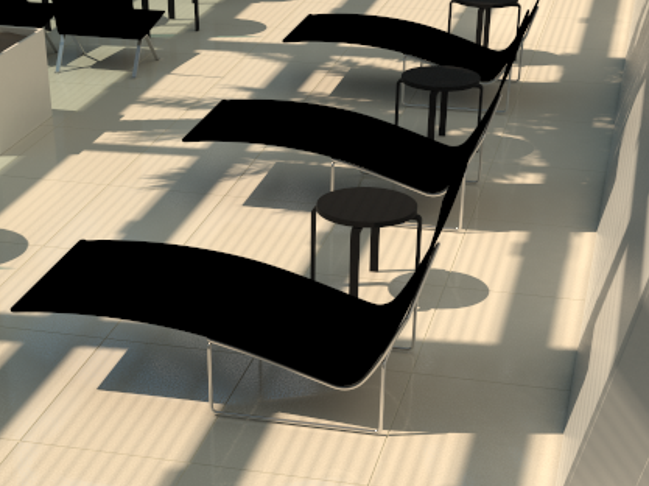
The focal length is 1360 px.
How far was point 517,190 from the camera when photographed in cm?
948

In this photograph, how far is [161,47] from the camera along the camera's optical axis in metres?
12.9

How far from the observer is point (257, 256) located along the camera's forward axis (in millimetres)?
8342

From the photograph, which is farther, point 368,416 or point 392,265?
point 392,265

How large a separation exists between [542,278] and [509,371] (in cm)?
126

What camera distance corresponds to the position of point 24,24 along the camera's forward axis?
12.1 m

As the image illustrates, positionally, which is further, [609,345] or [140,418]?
[140,418]

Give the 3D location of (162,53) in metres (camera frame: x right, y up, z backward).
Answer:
(-1.43, 1.61, -12.68)

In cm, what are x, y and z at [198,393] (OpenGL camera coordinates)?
(-62, -73, -669)

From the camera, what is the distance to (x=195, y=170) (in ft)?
32.1

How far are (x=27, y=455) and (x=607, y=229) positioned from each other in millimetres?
3632

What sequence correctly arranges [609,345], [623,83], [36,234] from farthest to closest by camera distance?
[623,83]
[36,234]
[609,345]

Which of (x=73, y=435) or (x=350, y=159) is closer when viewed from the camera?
(x=73, y=435)

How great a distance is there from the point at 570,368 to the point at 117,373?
231 centimetres

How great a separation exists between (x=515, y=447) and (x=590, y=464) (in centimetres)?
75

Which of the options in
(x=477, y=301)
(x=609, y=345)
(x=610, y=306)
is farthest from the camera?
(x=477, y=301)

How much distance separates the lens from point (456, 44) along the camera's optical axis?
38.4 ft

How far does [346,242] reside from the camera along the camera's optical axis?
8.58 meters

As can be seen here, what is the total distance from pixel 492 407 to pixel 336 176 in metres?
3.42

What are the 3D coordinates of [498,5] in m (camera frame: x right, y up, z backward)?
(1.47, 1.94, -12.24)

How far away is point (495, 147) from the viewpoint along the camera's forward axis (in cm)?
1035

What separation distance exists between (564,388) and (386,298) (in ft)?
4.50

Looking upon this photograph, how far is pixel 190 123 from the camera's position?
35.4ft
